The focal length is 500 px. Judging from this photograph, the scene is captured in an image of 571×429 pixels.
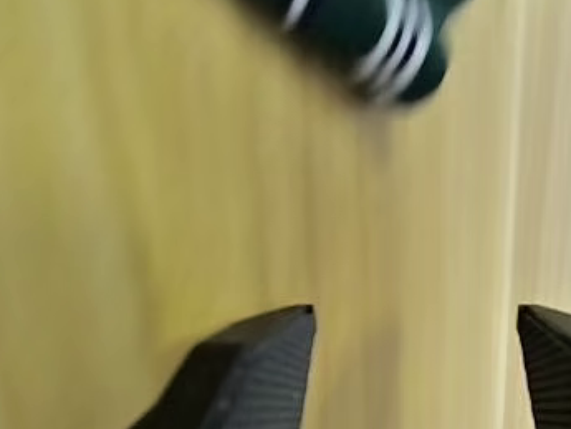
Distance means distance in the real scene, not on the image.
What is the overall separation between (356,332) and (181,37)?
0.080 metres

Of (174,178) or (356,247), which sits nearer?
(174,178)

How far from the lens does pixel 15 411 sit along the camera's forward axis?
7.3 cm

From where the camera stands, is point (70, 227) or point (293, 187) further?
point (293, 187)

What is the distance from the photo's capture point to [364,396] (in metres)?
0.134

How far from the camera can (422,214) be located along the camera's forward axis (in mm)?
149

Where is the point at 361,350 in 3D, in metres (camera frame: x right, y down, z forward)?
(0.020, 0.037, 0.131)

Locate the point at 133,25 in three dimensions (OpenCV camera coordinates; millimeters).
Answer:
(-22, -28, 84)

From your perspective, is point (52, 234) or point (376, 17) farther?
point (376, 17)

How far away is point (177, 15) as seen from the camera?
0.088 m

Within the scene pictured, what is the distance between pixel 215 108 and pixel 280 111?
15 mm

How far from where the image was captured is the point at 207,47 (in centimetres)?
9.2

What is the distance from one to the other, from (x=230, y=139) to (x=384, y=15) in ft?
0.135

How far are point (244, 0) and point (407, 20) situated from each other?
3.6cm

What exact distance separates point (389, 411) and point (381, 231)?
0.056 metres

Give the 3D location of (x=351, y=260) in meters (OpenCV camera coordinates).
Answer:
(0.017, 0.012, 0.125)

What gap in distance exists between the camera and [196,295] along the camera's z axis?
0.094m

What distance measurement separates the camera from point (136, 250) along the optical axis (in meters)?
0.084

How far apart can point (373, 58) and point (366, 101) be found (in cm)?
1.4

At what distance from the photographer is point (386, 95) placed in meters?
0.120

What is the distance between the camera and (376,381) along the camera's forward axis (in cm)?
13.7
